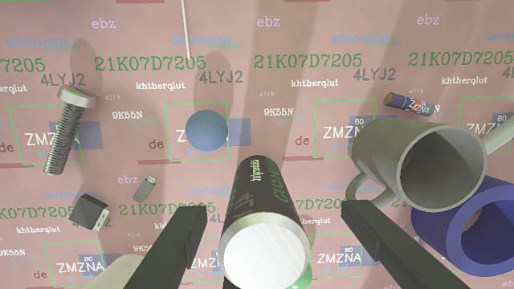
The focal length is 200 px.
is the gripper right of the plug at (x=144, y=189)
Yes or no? yes
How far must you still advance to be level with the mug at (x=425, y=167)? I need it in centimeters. About 10.7 centimeters, forward only.
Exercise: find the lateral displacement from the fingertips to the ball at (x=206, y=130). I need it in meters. Looks like 0.054 meters left.
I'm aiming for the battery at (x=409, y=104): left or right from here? Right, that's it.
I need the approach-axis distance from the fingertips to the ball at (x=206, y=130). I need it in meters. 0.092 meters or so.
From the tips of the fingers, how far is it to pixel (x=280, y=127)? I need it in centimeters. Distance is 13.9 centimeters.
